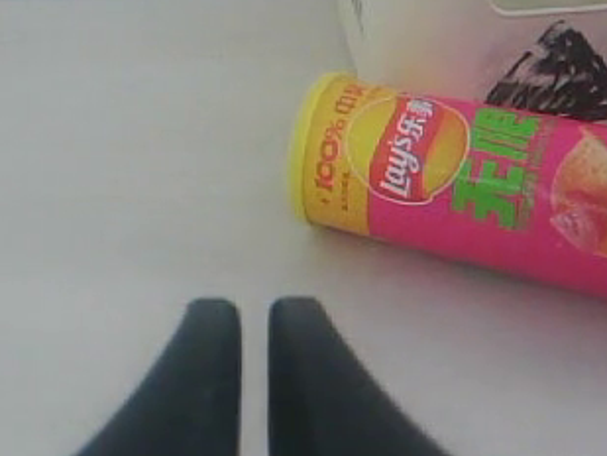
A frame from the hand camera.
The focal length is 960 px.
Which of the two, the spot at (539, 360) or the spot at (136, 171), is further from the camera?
spot at (136, 171)
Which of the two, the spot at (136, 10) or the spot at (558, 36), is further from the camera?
spot at (136, 10)
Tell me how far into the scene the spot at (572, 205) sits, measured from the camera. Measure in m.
0.377
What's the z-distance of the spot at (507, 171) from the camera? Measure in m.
0.385
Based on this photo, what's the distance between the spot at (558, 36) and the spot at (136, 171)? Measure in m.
0.221
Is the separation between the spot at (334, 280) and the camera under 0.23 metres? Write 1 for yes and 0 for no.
0
